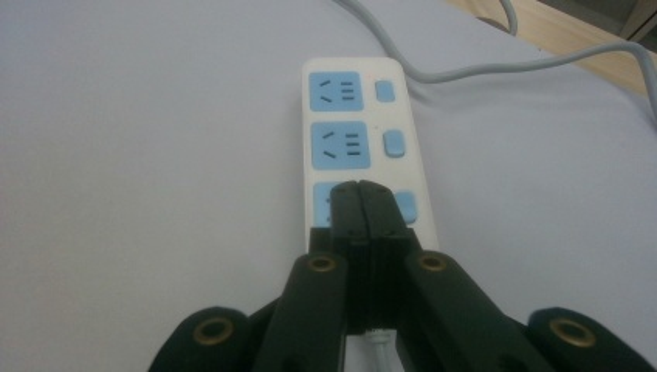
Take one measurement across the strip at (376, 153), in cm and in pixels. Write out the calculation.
Physical span ≈ 7.0 cm
Opposite edges: (304, 153), (420, 153)
Span in the image = 420 − 304 = 116 px
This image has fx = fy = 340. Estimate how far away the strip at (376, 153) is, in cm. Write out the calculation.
Distance = focal length × physical span / span in the image = 340 × 7.0 / 116 = 20.5 cm
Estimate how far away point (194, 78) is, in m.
0.260
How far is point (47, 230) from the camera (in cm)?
20.3
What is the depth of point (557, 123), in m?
0.259
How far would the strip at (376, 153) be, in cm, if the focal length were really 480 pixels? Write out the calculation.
Distance = focal length × physical span / span in the image = 480 × 7.0 / 116 = 29.0 cm
